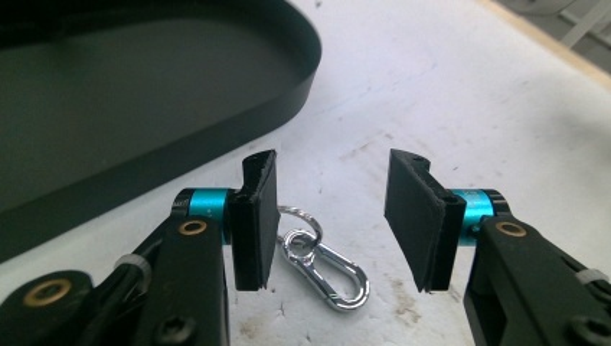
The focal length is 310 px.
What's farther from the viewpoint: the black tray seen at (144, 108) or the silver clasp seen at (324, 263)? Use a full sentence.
Of the two, the black tray seen at (144, 108) and the silver clasp seen at (324, 263), the farther is the black tray.
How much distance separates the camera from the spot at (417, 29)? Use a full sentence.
The spot at (417, 29) has a depth from the camera of 13.2 inches.
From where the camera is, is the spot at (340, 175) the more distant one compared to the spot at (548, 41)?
no
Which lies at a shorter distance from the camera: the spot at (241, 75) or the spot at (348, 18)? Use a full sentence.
Checking the spot at (241, 75) against the spot at (348, 18), the one with less depth is the spot at (241, 75).
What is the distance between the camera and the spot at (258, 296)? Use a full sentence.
The distance from the camera to the spot at (258, 296) is 5.5 inches.
